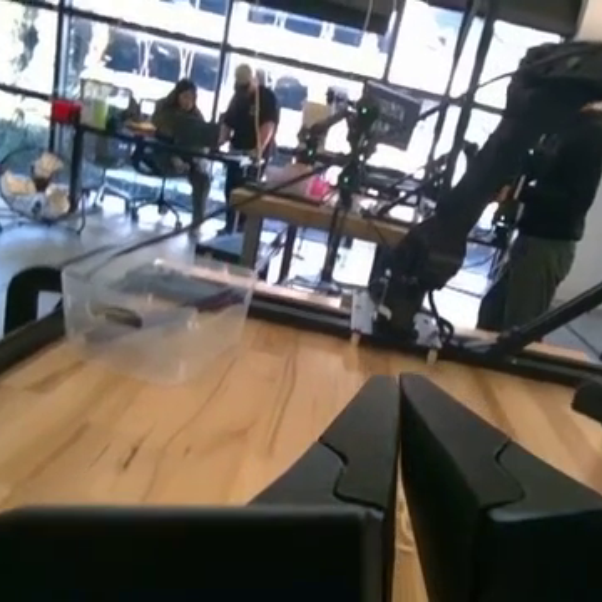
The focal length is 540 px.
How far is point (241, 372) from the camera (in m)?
0.582
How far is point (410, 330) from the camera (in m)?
0.748
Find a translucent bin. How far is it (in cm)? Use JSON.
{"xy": [154, 306], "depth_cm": 49.6}
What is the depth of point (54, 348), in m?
0.538
